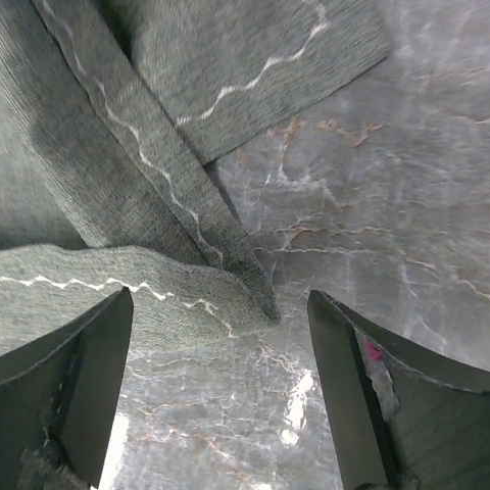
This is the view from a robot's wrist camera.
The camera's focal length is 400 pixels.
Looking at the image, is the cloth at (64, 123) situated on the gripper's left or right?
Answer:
left
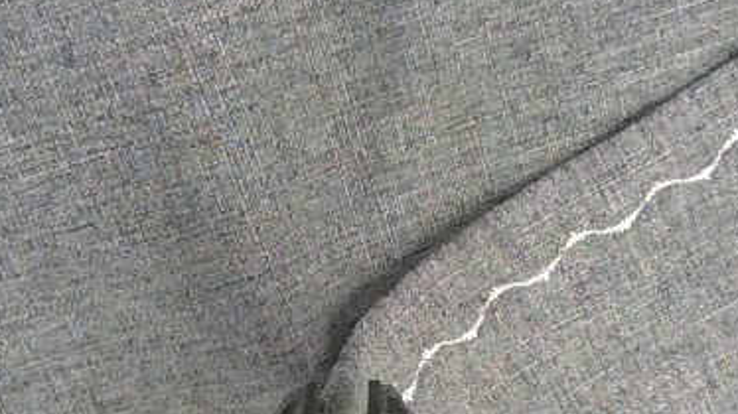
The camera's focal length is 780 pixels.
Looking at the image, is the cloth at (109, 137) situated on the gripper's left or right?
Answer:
left
